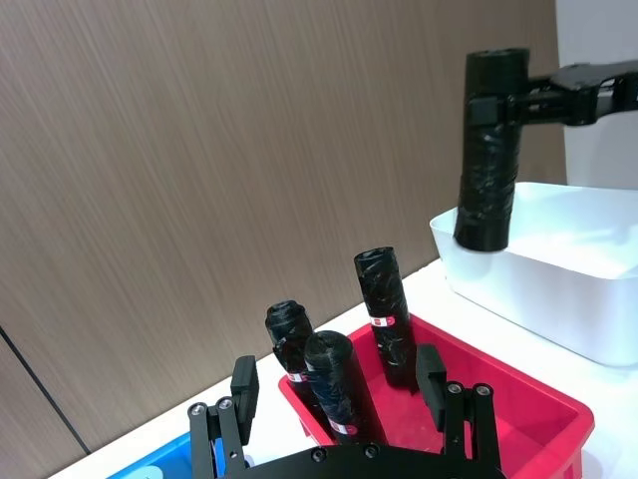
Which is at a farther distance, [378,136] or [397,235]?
[397,235]

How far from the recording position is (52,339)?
463 millimetres

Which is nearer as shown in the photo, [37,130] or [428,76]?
[37,130]

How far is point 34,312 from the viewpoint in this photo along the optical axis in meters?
0.452

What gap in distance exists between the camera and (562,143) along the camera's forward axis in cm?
81.2

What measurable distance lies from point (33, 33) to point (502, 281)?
0.600m

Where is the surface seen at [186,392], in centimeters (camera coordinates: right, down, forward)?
(-18.6, 22.1, 54.4)

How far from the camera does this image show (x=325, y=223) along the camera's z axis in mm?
603

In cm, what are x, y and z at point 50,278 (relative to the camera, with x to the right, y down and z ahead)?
(-31.6, 5.2, 45.5)

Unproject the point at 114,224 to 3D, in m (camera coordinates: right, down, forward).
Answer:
(-0.253, -0.012, 0.478)

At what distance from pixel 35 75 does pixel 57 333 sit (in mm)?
295

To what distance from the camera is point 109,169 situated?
1.536 feet

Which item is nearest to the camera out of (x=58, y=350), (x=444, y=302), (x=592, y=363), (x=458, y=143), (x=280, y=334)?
(x=280, y=334)

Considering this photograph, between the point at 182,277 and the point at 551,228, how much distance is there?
0.552 metres

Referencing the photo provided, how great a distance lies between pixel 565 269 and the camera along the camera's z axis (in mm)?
382

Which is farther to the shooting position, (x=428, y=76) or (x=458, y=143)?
(x=458, y=143)

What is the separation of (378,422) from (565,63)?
0.779 metres

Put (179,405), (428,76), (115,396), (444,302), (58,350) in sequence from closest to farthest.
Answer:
(58,350) < (115,396) < (179,405) < (444,302) < (428,76)

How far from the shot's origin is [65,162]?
0.448 meters

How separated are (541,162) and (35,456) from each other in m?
0.953

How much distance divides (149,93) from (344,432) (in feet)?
1.419

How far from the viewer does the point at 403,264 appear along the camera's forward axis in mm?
683

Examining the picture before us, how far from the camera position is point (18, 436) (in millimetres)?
461
